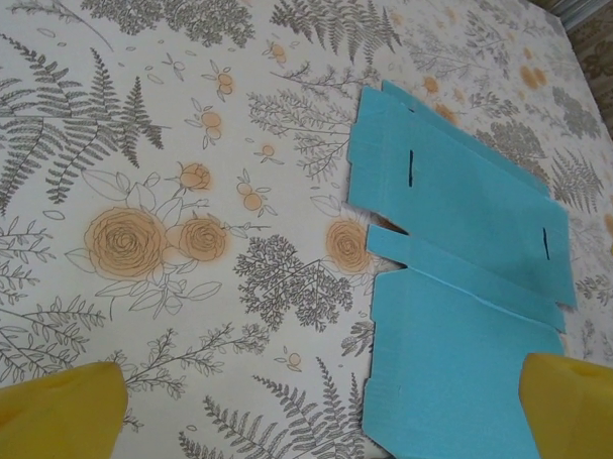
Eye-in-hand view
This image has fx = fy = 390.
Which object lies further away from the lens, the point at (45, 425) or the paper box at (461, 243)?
the paper box at (461, 243)
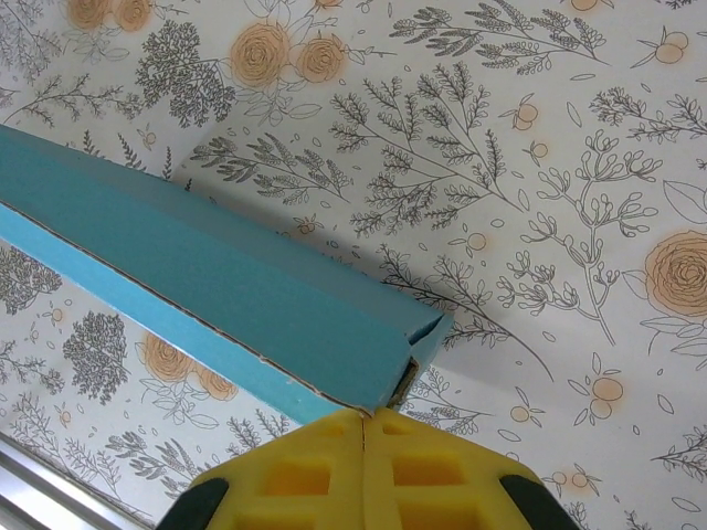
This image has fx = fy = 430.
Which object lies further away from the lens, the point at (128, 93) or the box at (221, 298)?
the point at (128, 93)
